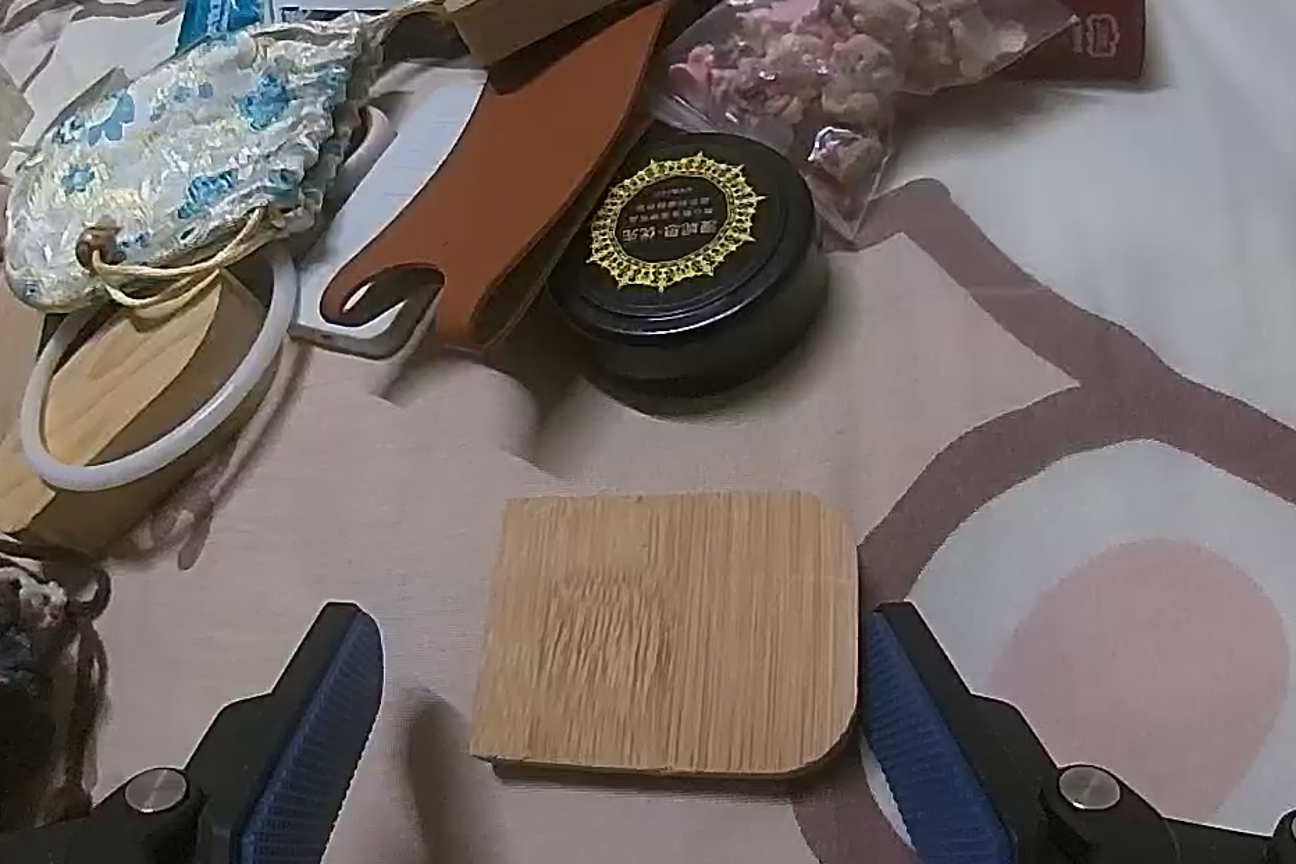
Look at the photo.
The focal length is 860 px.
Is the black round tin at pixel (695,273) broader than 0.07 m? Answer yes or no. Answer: No.
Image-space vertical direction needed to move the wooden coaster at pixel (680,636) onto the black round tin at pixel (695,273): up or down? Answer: Up.
